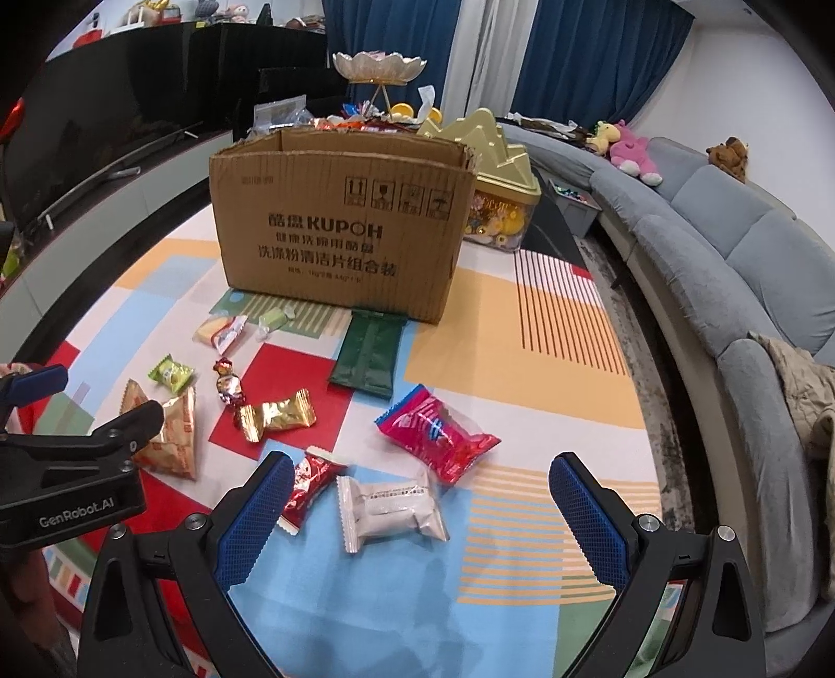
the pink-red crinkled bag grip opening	4 centimetres.
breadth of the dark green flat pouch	5 centimetres.
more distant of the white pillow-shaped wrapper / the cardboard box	The cardboard box.
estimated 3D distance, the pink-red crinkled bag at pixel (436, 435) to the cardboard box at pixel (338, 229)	17 centimetres.
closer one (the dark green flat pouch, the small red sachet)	The small red sachet.
